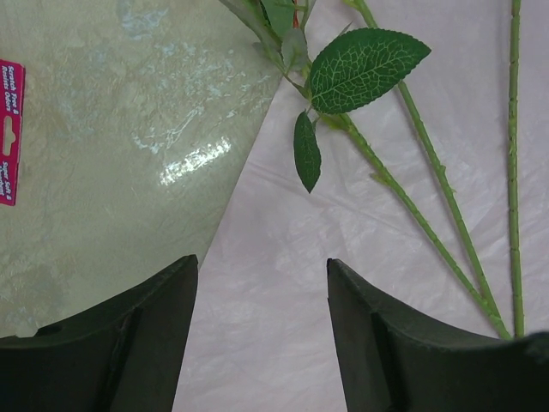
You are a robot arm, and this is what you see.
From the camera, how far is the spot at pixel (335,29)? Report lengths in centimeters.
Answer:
21.6 centimeters
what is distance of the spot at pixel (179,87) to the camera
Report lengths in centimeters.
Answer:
22.6 centimeters
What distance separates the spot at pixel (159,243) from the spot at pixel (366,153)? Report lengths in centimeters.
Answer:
16.3 centimeters
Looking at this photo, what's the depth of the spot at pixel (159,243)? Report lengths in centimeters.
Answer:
24.8 centimeters
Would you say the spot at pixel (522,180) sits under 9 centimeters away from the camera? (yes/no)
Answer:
No
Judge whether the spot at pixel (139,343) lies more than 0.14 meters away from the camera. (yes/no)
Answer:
No
